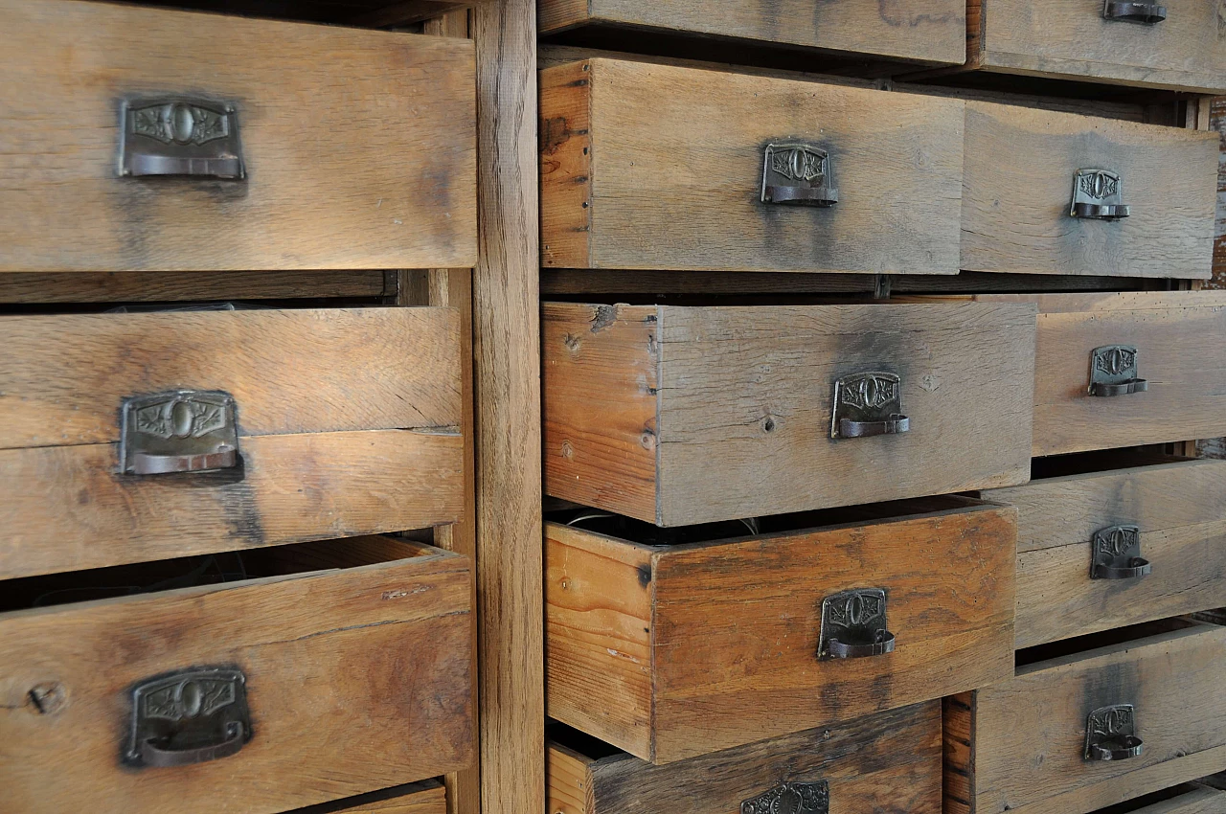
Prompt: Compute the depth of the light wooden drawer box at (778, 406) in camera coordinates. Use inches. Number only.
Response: 45.2

